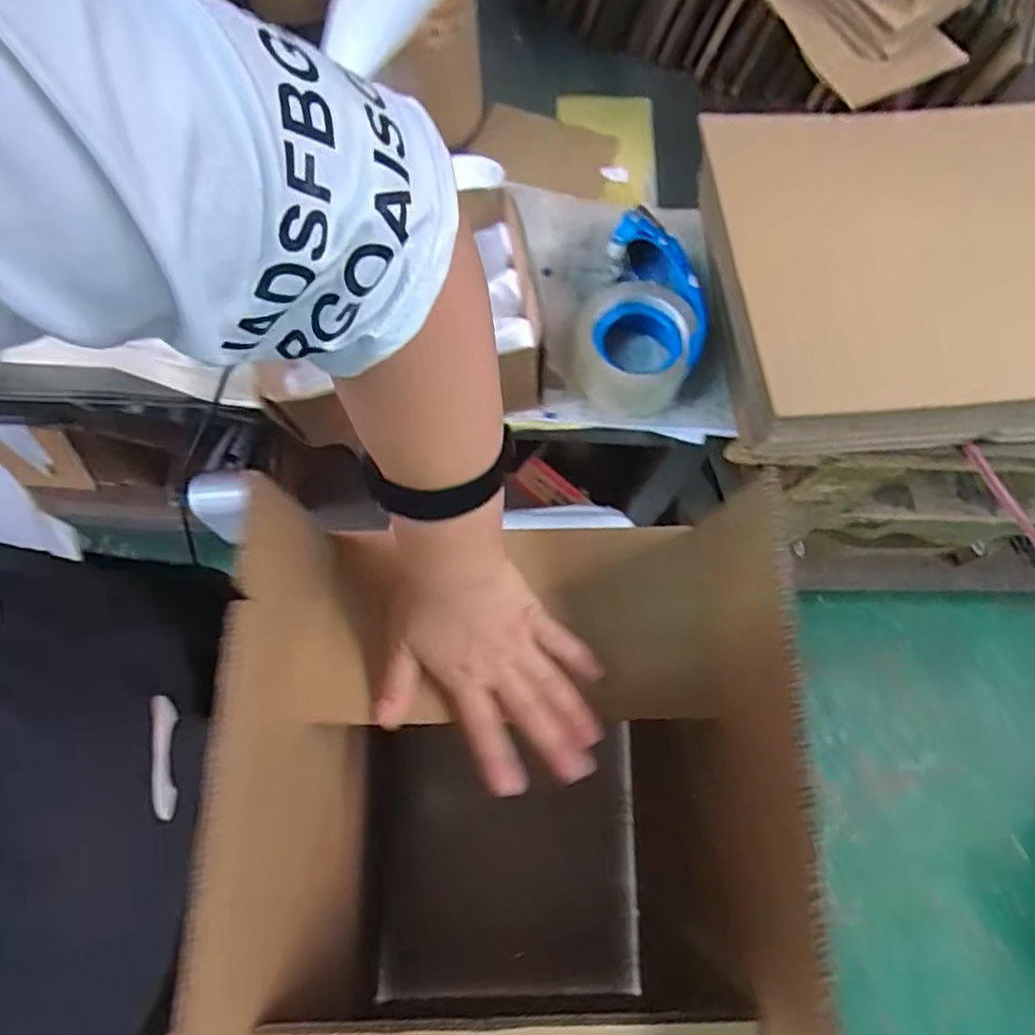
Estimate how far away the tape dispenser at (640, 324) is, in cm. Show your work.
Opposite edges: (675, 237), (604, 413)
Physical span ≈ 15.8 cm
Apparent span = √((675 - 604)² + (413 - 237)²) = 190 px
Focal length ≈ 660 px
Depth = focal length × physical span / apparent span = 660 × 15.8 / 190 = 54.9 cm
